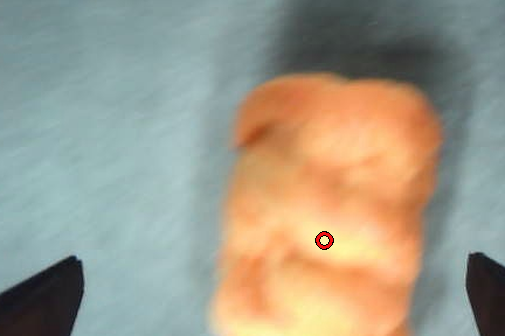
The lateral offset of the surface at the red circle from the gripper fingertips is one centimetre right.
